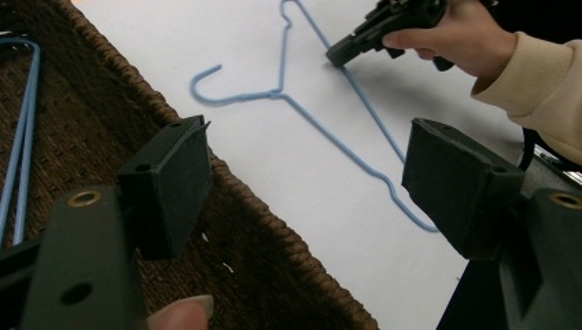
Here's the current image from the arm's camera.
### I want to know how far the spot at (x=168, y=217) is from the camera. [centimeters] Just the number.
7.9

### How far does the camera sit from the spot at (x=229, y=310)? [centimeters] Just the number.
20.3

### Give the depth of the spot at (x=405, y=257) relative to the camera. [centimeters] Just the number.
26.5

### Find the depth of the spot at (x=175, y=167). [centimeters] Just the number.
8.4

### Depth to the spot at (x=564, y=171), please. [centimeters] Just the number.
127.8

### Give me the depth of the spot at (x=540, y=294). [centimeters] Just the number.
5.6

